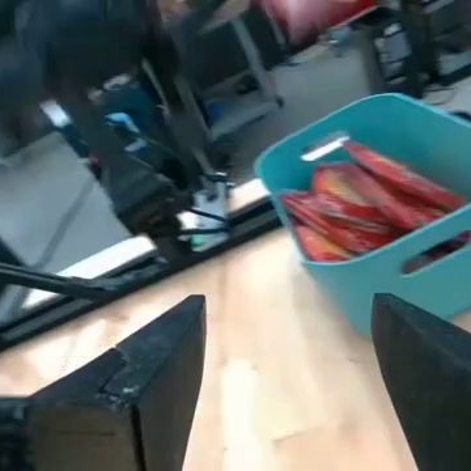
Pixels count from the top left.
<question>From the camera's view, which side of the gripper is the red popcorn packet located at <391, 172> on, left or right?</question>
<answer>right</answer>
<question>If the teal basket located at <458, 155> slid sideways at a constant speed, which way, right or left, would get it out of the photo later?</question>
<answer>left</answer>
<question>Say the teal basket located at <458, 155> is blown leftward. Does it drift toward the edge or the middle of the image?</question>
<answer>the middle</answer>
